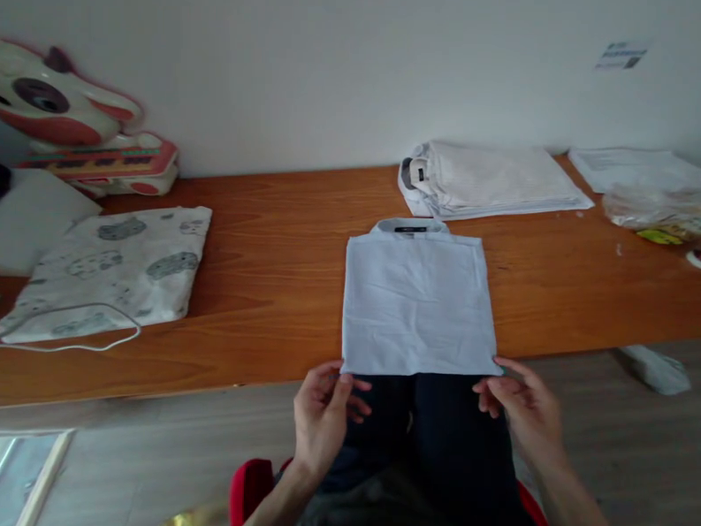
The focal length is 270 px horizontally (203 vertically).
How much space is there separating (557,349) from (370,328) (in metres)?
0.279

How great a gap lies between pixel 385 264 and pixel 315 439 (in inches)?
12.71

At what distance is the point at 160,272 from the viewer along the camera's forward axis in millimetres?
495

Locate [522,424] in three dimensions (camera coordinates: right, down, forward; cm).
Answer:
(19.9, 24.8, 29.5)

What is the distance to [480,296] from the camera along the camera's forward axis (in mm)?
425

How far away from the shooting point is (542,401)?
0.310m

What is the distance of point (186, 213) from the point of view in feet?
1.939

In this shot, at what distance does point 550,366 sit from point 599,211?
2.236 ft

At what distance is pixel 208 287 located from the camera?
0.489m

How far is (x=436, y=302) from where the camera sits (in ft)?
1.367

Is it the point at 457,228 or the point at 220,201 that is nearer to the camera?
the point at 457,228

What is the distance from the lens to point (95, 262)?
0.522 metres

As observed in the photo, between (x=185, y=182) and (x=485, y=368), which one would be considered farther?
(x=185, y=182)

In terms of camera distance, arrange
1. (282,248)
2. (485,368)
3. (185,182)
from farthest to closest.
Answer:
1. (185,182)
2. (282,248)
3. (485,368)

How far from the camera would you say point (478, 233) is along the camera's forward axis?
0.529 metres

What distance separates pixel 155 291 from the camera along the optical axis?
469 mm

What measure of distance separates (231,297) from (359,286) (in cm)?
21.5

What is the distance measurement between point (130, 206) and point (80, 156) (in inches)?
5.28

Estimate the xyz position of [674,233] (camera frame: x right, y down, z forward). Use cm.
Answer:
(58.7, -7.2, 45.3)

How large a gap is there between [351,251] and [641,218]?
0.543m

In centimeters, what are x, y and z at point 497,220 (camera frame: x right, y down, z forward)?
(30.6, -11.7, 55.1)

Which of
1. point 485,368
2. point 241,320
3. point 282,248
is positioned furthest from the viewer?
point 282,248

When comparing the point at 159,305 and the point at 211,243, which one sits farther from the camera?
the point at 211,243
